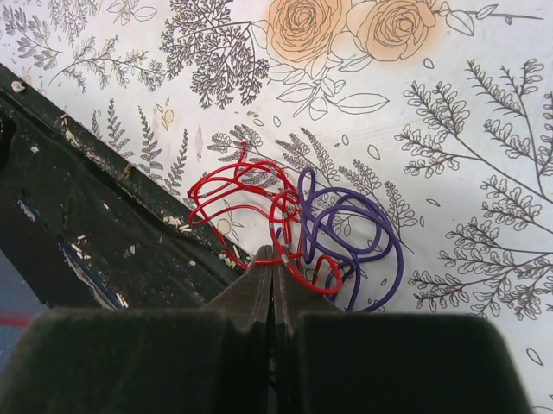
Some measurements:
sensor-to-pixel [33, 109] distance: 0.296 m.
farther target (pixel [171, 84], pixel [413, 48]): Pixel [171, 84].
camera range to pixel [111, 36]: 0.218 m.
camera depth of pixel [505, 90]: 0.111 m.
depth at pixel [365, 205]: 0.135 m.
